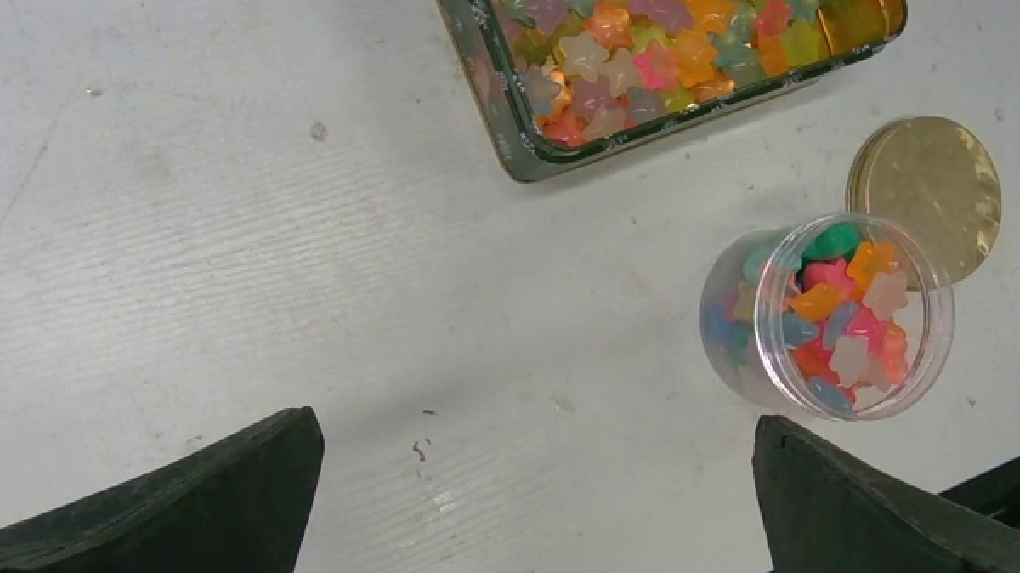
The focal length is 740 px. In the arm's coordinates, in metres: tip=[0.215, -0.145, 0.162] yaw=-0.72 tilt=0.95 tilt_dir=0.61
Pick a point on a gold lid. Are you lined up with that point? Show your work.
Gold lid: at (922, 174)
Going straight down, the gripper lands at: (431, 394)
Offset right in the image ≈ 0.230 m
Offset up in the image ≈ 0.103 m
Image right, in the arm's axes = (cos(yaw), sin(yaw)) = (cos(-0.72), sin(-0.72)) = (0.752, -0.659)
Image up, in the arm's axes = (-sin(yaw), cos(yaw)) = (0.659, 0.752)
Move = offset right × image right + offset up × image up = 0.230 × (0.752, -0.659) + 0.103 × (0.659, 0.752) = (0.241, -0.074) m
New position = tip + move = (0.215, -0.145) + (0.241, -0.074) = (0.456, -0.219) m
Length of the move = √(0.241² + (-0.074)²) = 0.252 m
Lined up (within 0.02 m)? 0.252 ≥ 0.02, so no
